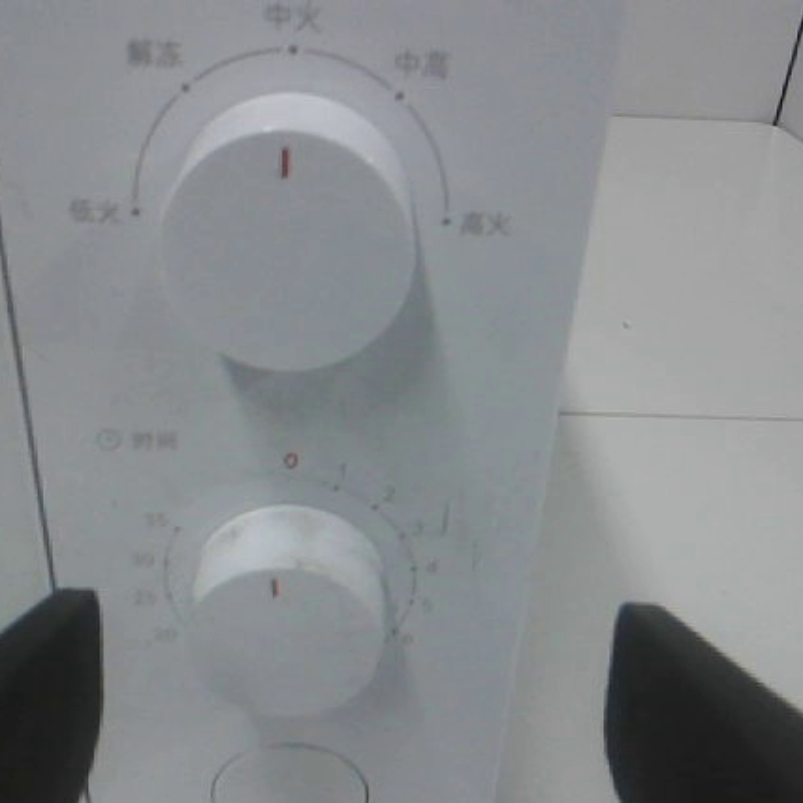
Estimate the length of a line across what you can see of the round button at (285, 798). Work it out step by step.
Real size ≈ 3.2 cm
Endpoints: (211, 798), (365, 798)
Apparent size = 365 - 211 = 154 px
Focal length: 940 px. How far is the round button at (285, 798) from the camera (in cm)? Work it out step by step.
Distance from the camera = focal length × real size / apparent size = 940 × 3.2 / 154 = 19.5 cm
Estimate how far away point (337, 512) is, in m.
0.161
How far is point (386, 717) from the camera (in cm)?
18.4
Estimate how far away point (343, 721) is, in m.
0.184
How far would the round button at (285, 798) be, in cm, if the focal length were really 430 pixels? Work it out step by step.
Distance from the camera = focal length × real size / apparent size = 430 × 3.2 / 154 = 8.9 cm
